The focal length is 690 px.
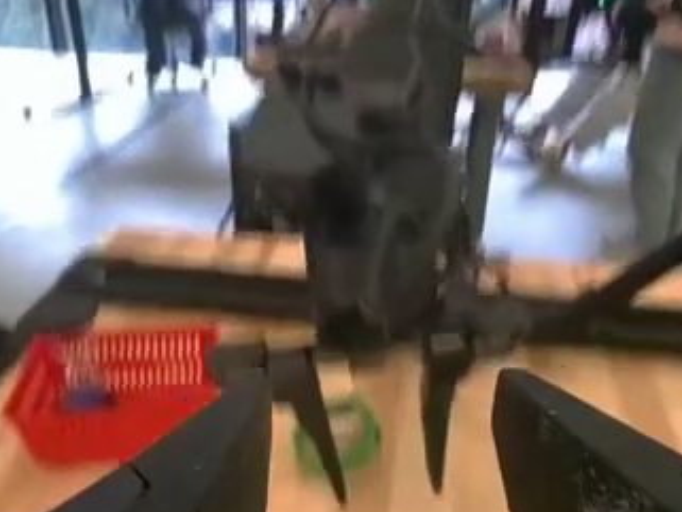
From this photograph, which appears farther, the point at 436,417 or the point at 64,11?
the point at 64,11

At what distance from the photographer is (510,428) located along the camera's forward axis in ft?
0.320

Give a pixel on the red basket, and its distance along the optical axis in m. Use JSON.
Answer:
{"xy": [113, 391], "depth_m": 0.582}

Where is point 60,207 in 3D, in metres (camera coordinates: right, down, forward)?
(-1.295, -0.223, 3.151)

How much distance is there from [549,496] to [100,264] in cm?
75.2

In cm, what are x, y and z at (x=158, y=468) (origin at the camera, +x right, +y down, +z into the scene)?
(-1.9, 2.2, 7.1)

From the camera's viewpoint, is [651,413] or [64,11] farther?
[64,11]

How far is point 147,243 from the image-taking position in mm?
848

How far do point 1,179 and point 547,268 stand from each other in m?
3.346

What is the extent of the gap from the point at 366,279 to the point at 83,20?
16.602ft

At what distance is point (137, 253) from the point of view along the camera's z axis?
810mm

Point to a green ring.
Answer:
[338, 438]

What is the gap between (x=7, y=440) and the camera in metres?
0.532

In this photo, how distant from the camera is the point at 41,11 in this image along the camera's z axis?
4.760 m

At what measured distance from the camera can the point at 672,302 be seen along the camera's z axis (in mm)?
706

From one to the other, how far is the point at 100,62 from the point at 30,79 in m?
0.573

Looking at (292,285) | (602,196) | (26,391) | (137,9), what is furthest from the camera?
(137,9)

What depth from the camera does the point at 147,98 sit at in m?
4.832

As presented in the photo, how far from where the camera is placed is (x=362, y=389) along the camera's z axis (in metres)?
0.599
